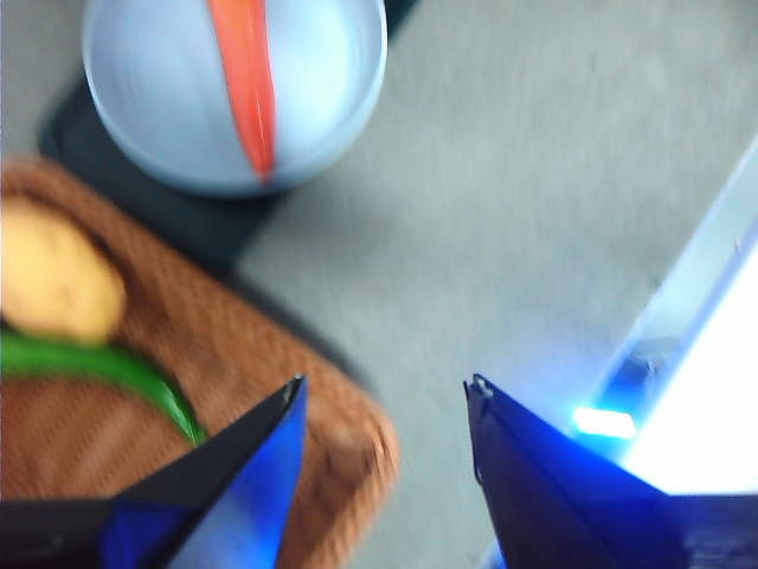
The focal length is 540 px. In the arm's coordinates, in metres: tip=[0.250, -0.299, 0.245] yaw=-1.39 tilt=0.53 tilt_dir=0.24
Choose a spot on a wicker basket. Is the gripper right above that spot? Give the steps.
Wicker basket: at (77, 439)
Going straight down, the gripper lands at: (400, 385)
Error right in the picture ≈ -0.209 m
Error up in the picture ≈ -0.033 m
Picture right, in the arm's axes = (cos(yaw), sin(yaw)) = (cos(-1.39), sin(-1.39)) = (0.180, -0.984)
Picture up, in the arm's axes = (-sin(yaw), cos(yaw)) = (0.984, 0.180)
Move = error right · picture right + error up · picture up = -0.209 · (0.180, -0.984) + (-0.033) · (0.984, 0.180) = (-0.070, 0.200) m
Goal = tip + move = (0.250, -0.299) + (-0.070, 0.200) = (0.180, -0.099) m
Length of the move = √((-0.070)² + 0.200²) = 0.212 m
Lined up (within 0.02 m)? 0.212 ≥ 0.02, so no
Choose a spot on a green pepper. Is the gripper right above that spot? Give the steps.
Green pepper: at (27, 356)
Going straight down, the gripper lands at: (400, 385)
Error right in the picture ≈ -0.224 m
Error up in the picture ≈ 0.019 m
Picture right, in the arm's axes = (cos(yaw), sin(yaw)) = (cos(-1.39), sin(-1.39)) = (0.180, -0.984)
Picture up, in the arm's axes = (-sin(yaw), cos(yaw)) = (0.984, 0.180)
Move = error right · picture right + error up · picture up = -0.224 · (0.180, -0.984) + 0.019 · (0.984, 0.180) = (-0.022, 0.224) m
Goal = tip + move = (0.250, -0.299) + (-0.022, 0.224) = (0.228, -0.075) m
Length of the move = √((-0.022)² + 0.224²) = 0.225 m
Lined up (within 0.02 m)? 0.225 ≥ 0.02, so no
